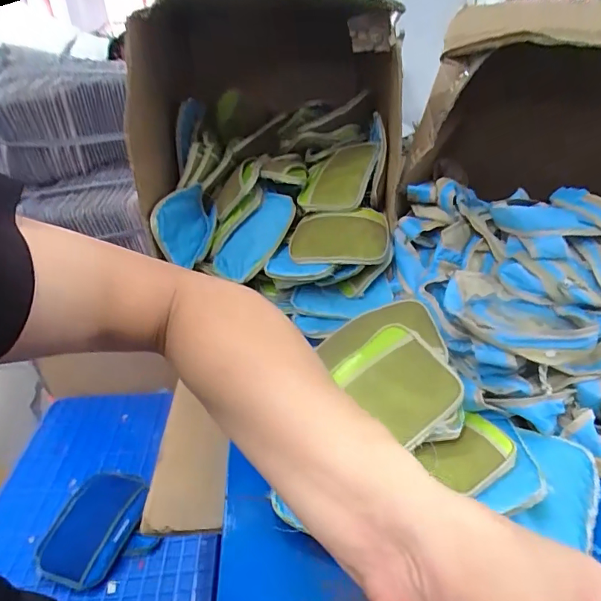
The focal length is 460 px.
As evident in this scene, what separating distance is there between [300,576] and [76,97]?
1.207 meters

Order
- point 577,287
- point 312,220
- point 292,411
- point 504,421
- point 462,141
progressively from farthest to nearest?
point 462,141 > point 312,220 > point 577,287 > point 504,421 > point 292,411

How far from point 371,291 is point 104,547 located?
667mm

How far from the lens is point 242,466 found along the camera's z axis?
56.0 cm

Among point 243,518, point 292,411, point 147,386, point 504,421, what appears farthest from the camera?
point 147,386

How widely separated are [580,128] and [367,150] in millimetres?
524

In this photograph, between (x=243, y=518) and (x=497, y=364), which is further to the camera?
(x=497, y=364)

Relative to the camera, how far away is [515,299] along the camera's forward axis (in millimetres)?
682

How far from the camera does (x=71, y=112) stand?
3.741 ft

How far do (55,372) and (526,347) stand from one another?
50.76 inches

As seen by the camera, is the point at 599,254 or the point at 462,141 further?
the point at 462,141

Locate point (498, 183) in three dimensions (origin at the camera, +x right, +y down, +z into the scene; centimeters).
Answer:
(51.3, -30.3, 116.0)

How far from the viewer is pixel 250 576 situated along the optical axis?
50.0cm

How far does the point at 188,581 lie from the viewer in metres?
0.794

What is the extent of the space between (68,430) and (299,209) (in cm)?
77.0

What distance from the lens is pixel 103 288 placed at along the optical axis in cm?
29.4

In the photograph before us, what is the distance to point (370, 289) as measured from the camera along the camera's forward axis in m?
0.838

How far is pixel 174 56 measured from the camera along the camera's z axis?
871 millimetres

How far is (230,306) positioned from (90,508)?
0.798 meters

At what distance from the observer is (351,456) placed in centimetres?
21.6

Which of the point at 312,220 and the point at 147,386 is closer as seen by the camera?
the point at 312,220

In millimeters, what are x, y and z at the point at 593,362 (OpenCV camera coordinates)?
(412, 87, 633)

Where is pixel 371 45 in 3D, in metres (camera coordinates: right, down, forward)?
(0.132, -0.473, 0.828)
